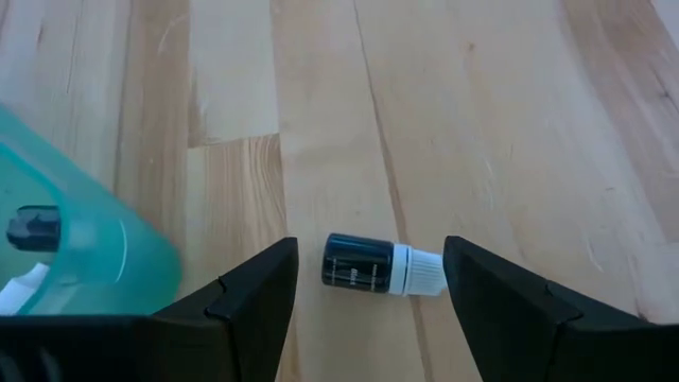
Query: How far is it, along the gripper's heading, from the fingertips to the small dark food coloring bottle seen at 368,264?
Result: About 6 mm, forward only.
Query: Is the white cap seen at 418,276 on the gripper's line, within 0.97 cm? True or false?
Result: False
